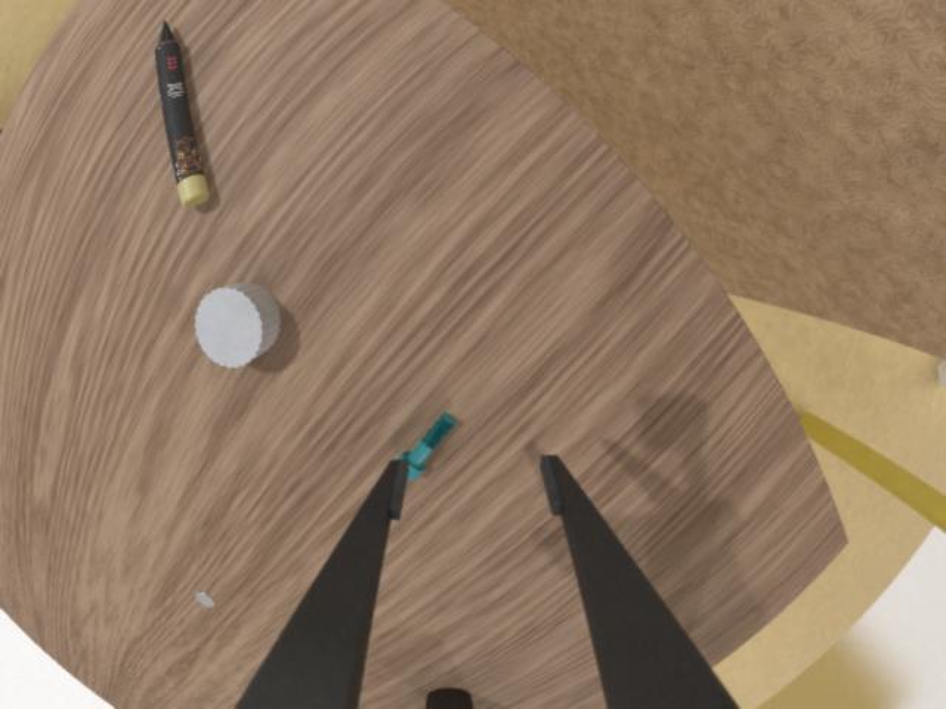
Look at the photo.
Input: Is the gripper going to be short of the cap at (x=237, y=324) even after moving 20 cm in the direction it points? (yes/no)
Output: No.
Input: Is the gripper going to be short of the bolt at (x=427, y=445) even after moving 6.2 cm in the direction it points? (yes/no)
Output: Yes.
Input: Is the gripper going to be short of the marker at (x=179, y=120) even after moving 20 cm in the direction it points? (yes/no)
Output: No.
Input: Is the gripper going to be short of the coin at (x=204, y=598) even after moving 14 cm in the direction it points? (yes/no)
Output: No.
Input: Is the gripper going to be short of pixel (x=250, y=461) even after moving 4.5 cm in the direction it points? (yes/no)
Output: Yes.
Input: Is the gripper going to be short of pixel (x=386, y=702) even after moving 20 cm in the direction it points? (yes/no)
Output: No.
